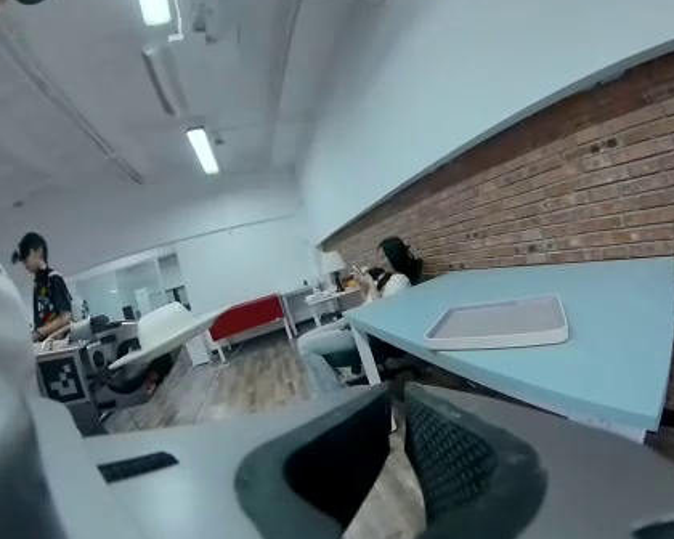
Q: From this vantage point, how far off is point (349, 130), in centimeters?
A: Roughly 208.2 cm
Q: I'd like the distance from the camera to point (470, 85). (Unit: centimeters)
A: Roughly 82.6 cm
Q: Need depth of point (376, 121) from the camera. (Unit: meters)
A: Roughly 1.627 m
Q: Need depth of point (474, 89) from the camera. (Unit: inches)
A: Roughly 32.2 in
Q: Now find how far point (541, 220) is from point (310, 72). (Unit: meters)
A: Roughly 2.705 m
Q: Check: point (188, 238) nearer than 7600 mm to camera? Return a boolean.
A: True
